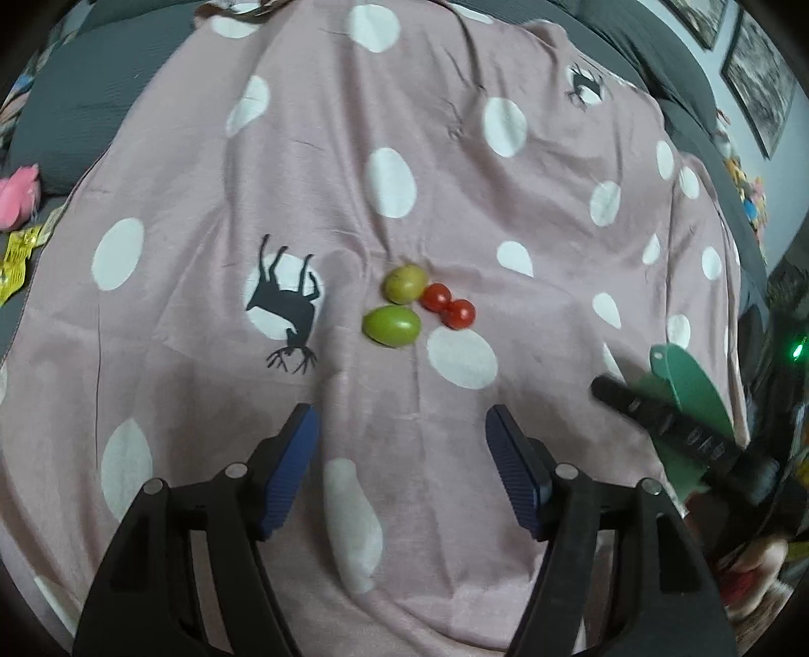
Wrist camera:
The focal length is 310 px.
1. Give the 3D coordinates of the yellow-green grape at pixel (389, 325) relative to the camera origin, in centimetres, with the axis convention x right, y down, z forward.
(-1.2, -0.5, 23.7)
